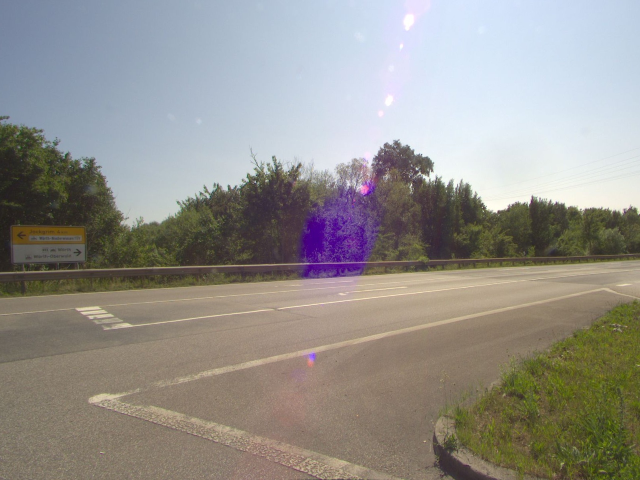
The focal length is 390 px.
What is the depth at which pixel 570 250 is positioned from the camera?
63.9 meters

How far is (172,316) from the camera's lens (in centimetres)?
905

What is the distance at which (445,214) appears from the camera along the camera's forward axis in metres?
51.1

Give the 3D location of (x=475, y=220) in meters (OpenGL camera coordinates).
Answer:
(23.28, 2.79, -58.01)

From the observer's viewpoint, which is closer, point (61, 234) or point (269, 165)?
point (61, 234)

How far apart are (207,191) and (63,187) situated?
3471 centimetres

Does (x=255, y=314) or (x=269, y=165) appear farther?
(x=269, y=165)

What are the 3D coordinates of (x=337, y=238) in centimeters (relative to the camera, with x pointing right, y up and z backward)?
(140, 14, -3165)

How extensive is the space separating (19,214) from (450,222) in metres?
45.3

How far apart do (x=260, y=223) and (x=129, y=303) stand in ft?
42.7

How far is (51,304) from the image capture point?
1096 cm

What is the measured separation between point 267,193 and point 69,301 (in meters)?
12.9

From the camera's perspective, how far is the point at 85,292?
45.3ft

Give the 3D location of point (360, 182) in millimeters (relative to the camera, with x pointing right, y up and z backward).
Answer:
(5705, 7711, -54329)

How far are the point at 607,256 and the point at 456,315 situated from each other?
4784cm

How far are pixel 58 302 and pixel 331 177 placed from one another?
49.8 metres

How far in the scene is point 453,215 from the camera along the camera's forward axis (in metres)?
51.2

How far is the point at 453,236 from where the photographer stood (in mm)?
48876

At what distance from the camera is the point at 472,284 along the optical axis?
17367mm

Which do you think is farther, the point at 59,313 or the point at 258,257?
the point at 258,257

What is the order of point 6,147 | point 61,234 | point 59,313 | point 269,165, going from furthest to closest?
1. point 269,165
2. point 6,147
3. point 61,234
4. point 59,313

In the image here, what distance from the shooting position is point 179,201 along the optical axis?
175ft

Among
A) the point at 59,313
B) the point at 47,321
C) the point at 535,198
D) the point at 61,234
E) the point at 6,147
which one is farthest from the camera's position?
the point at 535,198
